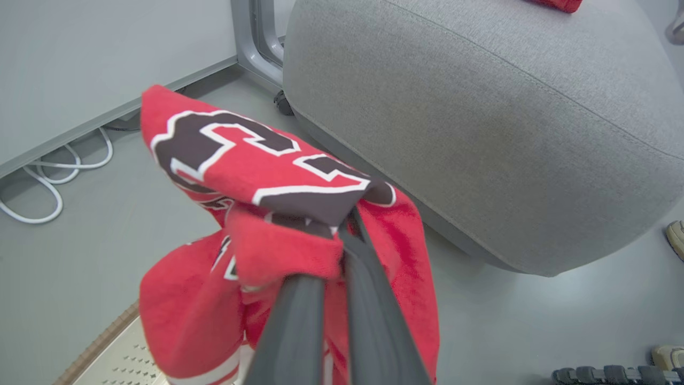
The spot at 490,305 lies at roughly 448 mm from the camera.
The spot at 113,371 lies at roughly 243 mm from the camera.
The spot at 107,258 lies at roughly 395 mm from the camera.
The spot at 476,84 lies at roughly 279 mm from the camera.
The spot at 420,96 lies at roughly 317 mm from the camera.
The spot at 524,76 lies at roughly 261 mm from the camera.
